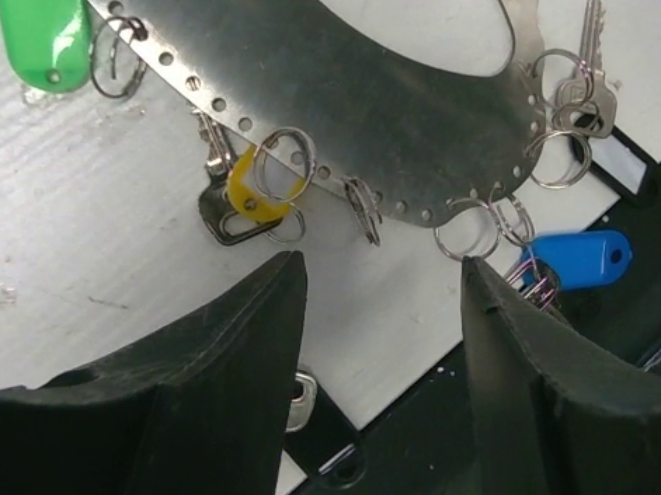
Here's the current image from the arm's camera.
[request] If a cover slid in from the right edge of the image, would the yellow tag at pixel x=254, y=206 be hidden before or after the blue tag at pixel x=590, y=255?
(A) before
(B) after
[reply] (B)
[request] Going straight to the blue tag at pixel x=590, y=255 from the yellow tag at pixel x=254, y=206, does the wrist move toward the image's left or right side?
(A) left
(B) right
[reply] (B)
